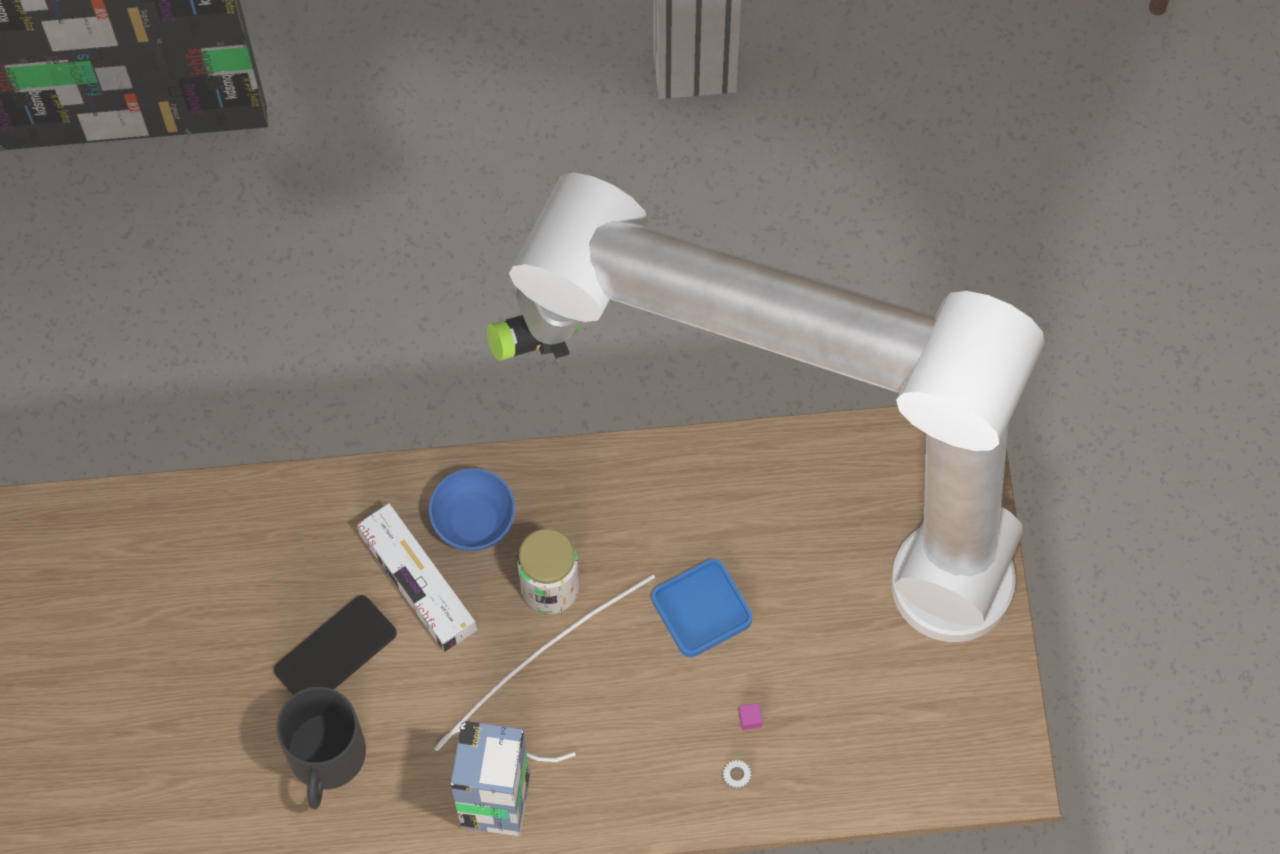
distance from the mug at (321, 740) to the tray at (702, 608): 0.47m
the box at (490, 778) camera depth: 3.29m
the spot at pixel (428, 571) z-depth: 3.54m
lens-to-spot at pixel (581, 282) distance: 3.18m
